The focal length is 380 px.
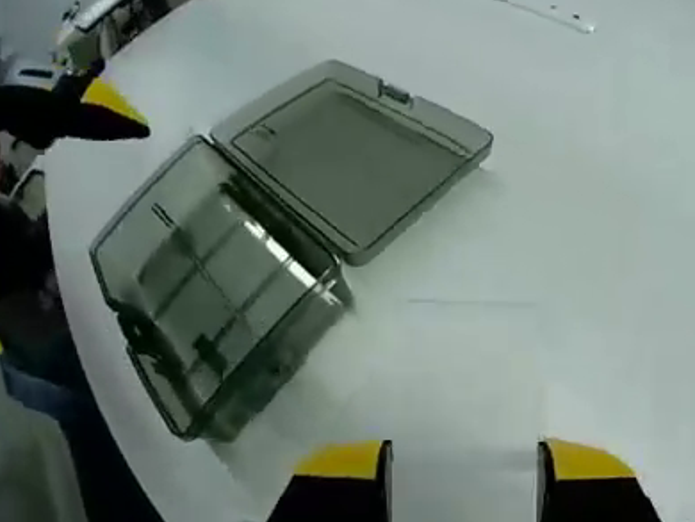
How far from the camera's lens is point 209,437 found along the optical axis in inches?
6.90

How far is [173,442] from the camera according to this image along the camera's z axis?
0.20 m

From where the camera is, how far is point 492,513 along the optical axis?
0.14 meters

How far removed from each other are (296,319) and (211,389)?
3.39 inches

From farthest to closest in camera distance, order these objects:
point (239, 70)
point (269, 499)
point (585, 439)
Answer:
1. point (239, 70)
2. point (269, 499)
3. point (585, 439)

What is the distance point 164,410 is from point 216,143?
17.5 cm

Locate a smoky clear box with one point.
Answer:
(216, 296)

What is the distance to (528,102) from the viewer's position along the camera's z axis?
25.7 centimetres

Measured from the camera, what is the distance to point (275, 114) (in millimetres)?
266

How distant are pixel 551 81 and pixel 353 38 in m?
0.21

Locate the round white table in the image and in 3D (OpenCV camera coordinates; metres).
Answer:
(672, 163), at (0.243, -0.083, 0.203)

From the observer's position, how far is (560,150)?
22.8 cm

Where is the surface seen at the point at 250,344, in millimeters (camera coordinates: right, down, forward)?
(-59, 47, 212)

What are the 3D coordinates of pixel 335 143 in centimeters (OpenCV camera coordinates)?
(-1.0, -7.8, 24.4)

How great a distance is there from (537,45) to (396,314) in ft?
1.00

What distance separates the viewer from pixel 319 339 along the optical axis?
205mm

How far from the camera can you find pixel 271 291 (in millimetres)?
225

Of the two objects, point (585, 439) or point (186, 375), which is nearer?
point (585, 439)

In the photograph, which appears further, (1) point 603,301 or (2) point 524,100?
(2) point 524,100
